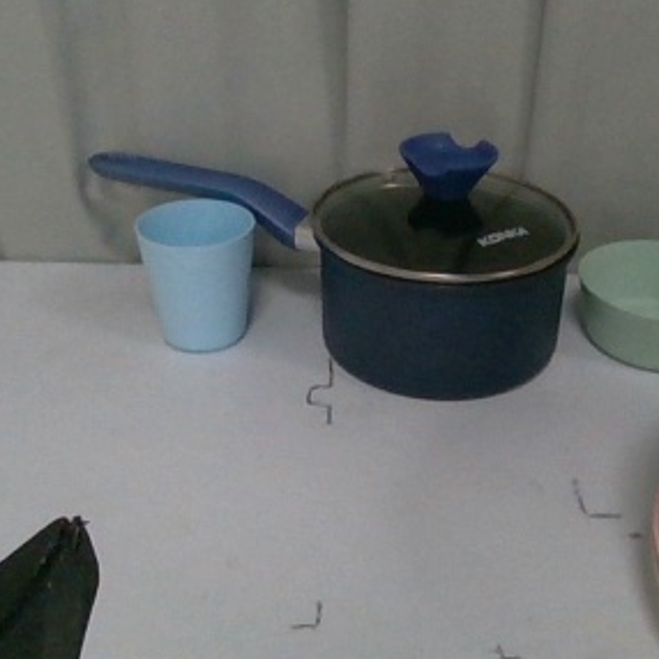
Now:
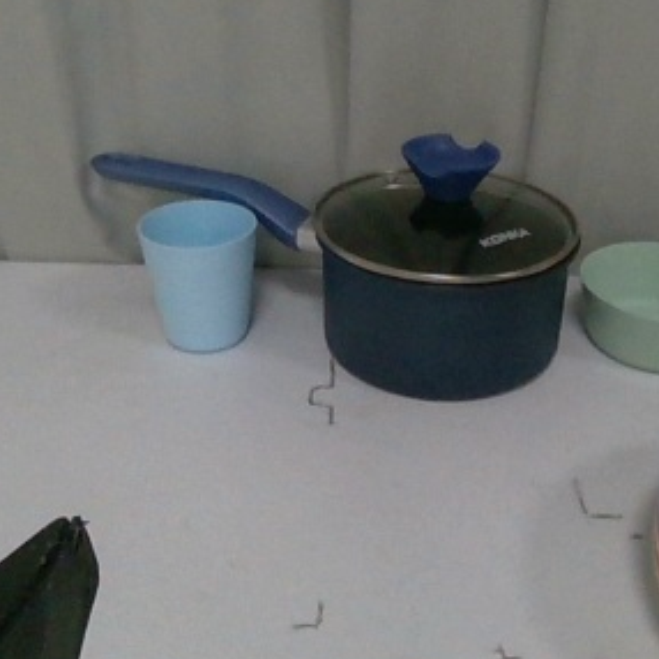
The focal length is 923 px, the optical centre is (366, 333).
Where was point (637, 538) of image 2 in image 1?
[635, 536]
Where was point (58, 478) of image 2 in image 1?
[58, 478]
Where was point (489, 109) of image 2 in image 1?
[487, 107]
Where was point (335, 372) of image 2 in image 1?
[333, 371]
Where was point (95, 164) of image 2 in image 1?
[92, 164]
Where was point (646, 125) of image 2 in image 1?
[644, 123]
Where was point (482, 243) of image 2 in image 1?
[481, 241]
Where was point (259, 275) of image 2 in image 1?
[257, 274]
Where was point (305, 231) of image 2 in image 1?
[303, 230]
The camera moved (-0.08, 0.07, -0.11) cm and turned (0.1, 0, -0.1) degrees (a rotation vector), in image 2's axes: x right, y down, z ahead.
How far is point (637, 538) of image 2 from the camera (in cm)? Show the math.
Same point in image 1: (635, 536)
Lens distortion: small
Without the rotation = (635, 536) rotated by (-0.1, 0, 0.1) degrees = (635, 538)
Shift in x = 635 - 637 = -2 px, too small to triangulate
Depth ≈ 47.5 cm
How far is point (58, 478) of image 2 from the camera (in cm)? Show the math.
Same point in image 1: (58, 478)
Lens distortion: small
Without the rotation = (58, 478) rotated by (-0.1, 0, 0.1) degrees = (58, 479)
Shift in y = 479 - 478 = 1 px, too small to triangulate
Depth ≈ 51.2 cm
